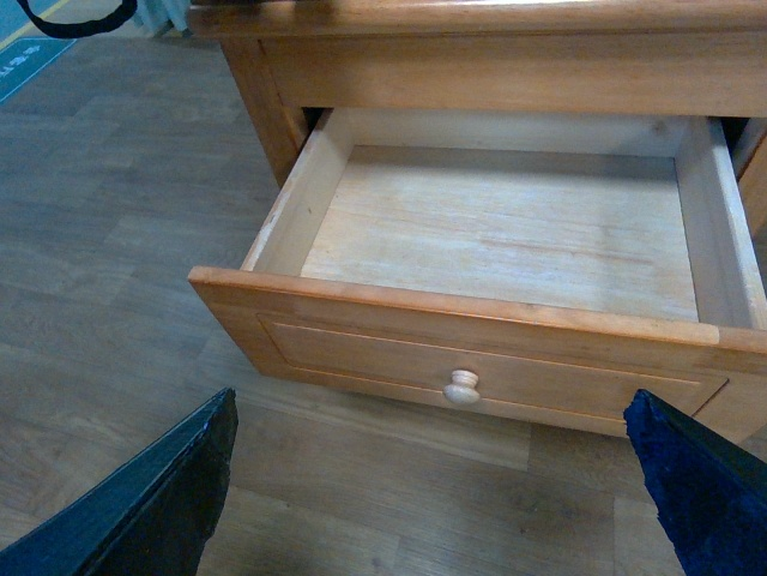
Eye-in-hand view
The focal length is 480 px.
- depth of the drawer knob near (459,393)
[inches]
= 12.4
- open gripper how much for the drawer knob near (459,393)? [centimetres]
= 2.0
